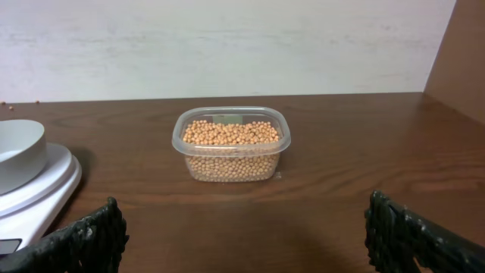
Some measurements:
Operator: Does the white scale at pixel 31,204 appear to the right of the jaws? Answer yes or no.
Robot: no
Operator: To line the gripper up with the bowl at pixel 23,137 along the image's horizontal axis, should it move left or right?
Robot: left
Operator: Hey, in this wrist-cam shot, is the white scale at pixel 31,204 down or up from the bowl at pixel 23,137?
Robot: down
